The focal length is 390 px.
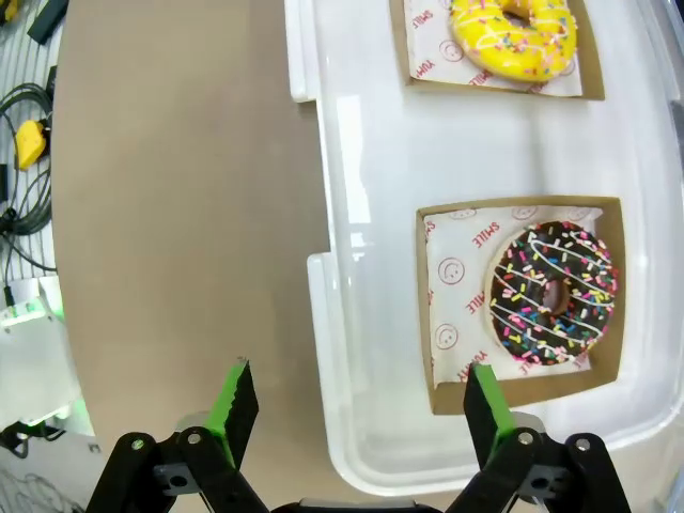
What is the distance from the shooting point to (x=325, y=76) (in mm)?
239

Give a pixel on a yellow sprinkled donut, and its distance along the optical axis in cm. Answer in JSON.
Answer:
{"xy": [513, 32], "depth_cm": 20.3}

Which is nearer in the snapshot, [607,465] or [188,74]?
[607,465]

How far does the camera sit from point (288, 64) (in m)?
0.25

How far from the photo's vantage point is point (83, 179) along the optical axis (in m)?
0.27

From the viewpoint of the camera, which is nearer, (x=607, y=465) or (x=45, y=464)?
(x=607, y=465)

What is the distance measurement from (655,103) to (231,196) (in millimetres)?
352

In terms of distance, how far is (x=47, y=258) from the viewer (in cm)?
44.1

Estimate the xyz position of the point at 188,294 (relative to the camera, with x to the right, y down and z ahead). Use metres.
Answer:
(-0.116, 0.022, 0.275)

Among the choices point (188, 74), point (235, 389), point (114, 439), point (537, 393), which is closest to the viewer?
point (235, 389)

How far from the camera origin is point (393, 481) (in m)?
0.25

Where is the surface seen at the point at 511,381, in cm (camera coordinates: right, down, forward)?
(11.9, 8.2, 24.9)

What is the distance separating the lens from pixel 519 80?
0.721ft

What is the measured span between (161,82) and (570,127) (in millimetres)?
313

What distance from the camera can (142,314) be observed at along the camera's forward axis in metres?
0.28

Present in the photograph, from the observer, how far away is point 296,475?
0.28m

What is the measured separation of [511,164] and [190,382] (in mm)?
289
